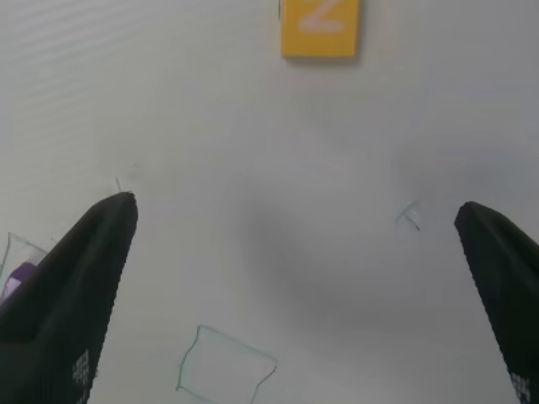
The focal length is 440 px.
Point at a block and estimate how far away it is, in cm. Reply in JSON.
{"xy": [321, 14], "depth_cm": 16.8}
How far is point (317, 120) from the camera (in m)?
0.198
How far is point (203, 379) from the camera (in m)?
0.256
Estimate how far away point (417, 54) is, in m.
0.186
